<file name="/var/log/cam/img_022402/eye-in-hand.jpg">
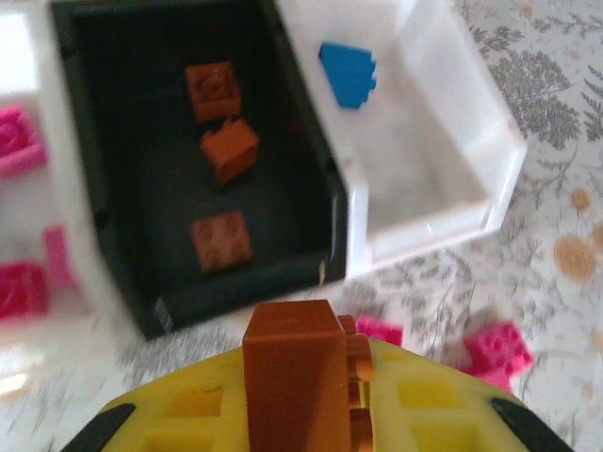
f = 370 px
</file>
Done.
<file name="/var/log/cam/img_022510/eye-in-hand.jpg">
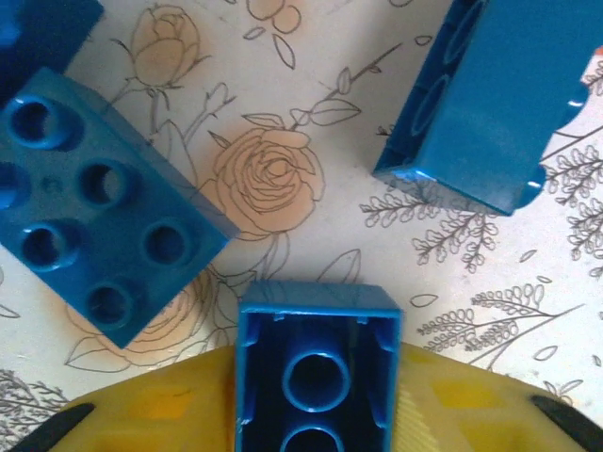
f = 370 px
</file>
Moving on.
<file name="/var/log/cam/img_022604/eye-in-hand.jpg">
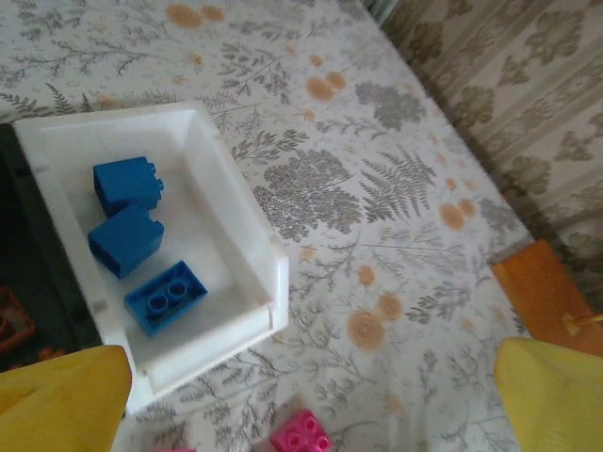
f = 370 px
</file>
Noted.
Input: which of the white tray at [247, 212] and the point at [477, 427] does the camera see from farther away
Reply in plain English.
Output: From the camera's viewpoint, the farther of the white tray at [247, 212] and the point at [477, 427] is the point at [477, 427].
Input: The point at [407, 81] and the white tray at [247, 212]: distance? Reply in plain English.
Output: A straight line from the point at [407, 81] to the white tray at [247, 212] would be 43.8 centimeters long.
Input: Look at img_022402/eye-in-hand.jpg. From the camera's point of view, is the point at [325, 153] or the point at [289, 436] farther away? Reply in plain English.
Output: Checking the point at [289, 436] against the point at [325, 153], the farther from the camera turns out to be the point at [325, 153].
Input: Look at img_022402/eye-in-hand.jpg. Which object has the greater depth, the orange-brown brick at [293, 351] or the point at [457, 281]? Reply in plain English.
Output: Of the orange-brown brick at [293, 351] and the point at [457, 281], the more distant from the viewpoint is the point at [457, 281].
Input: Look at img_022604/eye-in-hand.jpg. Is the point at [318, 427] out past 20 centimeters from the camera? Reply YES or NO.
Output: YES
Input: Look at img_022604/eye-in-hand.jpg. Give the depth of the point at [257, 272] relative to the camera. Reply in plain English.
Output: From the lens, the point at [257, 272] is about 27.6 centimeters away.
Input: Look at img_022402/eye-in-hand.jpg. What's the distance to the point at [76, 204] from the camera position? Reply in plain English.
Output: Along the camera's viewing axis, the point at [76, 204] is 16.2 centimeters out.
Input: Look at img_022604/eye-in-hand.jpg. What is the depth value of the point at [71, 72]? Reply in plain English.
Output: The scene depth at the point at [71, 72] is 33.2 centimeters.
